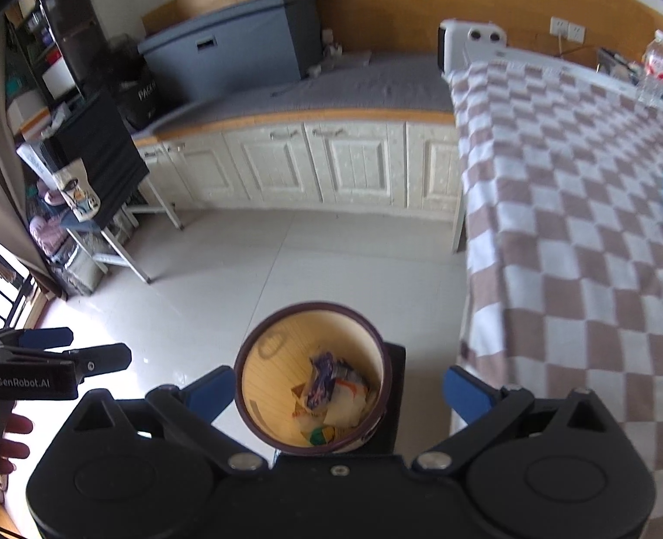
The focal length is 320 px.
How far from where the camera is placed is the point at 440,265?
43.96 inches

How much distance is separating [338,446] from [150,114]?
1480 millimetres

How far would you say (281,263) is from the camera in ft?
4.100

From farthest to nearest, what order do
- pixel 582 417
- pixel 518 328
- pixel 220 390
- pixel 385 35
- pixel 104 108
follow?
pixel 385 35 → pixel 104 108 → pixel 518 328 → pixel 220 390 → pixel 582 417

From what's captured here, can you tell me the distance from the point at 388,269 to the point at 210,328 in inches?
27.30

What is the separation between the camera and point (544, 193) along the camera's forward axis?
0.274m

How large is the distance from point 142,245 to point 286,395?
1.329 metres

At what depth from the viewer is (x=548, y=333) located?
19.2 cm

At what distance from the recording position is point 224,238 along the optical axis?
1.398 metres

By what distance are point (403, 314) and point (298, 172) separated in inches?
26.19

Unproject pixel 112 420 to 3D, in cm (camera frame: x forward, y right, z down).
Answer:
(6.0, -5.5, 3.6)

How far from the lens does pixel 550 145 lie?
32.3 cm

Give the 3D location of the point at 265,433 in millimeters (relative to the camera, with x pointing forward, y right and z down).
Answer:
(420, -99, 236)

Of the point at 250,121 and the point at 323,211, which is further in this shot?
the point at 323,211

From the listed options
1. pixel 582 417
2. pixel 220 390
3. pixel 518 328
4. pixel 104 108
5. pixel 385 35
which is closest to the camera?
pixel 582 417

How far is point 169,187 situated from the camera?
145.0 centimetres

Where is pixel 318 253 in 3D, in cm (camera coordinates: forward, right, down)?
(124.5, -5.0, -6.1)

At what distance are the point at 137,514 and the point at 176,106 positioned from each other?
63.52 inches

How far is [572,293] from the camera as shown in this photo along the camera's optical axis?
20.6 cm

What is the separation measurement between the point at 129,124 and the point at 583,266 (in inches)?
62.57

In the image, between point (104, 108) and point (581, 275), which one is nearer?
point (581, 275)

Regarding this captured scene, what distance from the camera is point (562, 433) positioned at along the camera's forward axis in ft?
0.170

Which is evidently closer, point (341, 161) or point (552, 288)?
point (552, 288)
